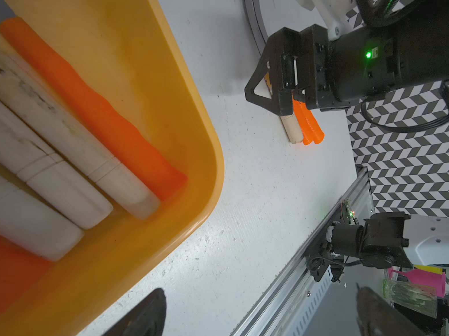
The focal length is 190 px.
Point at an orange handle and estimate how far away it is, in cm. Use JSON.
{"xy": [113, 130], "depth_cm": 14.4}
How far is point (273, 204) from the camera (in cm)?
31.9
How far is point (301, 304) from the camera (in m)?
0.361
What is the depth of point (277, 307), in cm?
31.9
